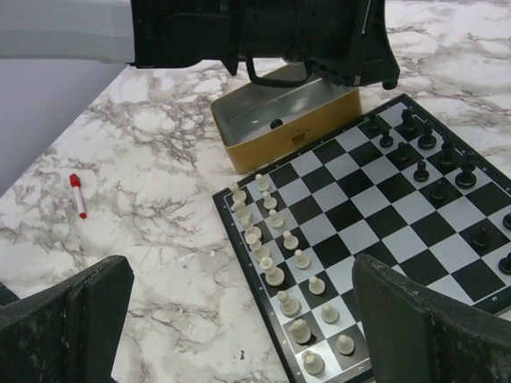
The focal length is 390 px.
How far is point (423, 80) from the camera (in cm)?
51.9
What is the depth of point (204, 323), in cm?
42.2
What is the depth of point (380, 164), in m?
0.44
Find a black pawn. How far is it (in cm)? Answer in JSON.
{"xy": [508, 263], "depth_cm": 32.6}
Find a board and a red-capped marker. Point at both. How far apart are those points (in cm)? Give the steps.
Board: at (357, 208), depth ≈ 42.0 cm
Red-capped marker: at (73, 177), depth ≈ 64.1 cm
Offset across the image ≈ 41.9 cm
Depth offset = 64.1 − 42.0 = 22.1 cm
Total distance = √(offset across the image² + depth offset²) = √(41.9² + 22.1²) = 47.4 cm
